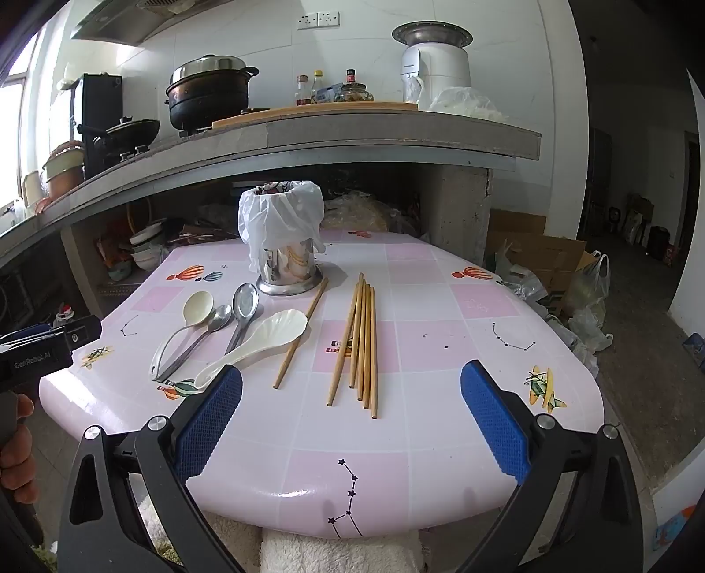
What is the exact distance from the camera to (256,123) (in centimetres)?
45.7

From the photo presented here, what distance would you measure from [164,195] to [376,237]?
1140mm

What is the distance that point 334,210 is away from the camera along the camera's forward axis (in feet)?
2.31

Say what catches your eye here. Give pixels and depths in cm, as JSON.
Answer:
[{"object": "table", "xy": [441, 423], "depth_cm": 21.9}, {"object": "holder", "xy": [289, 269], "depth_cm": 42.5}, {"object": "lone chopstick", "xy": [290, 355], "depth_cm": 31.0}]

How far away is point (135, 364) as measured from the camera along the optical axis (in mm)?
281

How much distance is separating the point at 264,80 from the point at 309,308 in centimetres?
103.3

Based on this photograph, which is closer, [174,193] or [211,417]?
[211,417]

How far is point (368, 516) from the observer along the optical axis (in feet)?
0.49

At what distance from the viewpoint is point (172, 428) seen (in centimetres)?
6.5

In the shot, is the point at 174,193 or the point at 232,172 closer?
the point at 232,172

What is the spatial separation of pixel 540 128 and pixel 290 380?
4.549ft

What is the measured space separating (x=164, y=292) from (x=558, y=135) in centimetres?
161.5

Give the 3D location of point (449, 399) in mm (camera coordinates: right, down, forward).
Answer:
(99, 108, 242)

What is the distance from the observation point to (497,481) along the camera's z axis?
156 millimetres

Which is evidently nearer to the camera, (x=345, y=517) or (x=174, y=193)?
(x=345, y=517)

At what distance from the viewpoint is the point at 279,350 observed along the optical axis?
12.69 inches

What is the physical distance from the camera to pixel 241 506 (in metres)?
0.15

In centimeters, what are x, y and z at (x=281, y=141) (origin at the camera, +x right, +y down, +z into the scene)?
(-13.7, -30.4, 47.8)
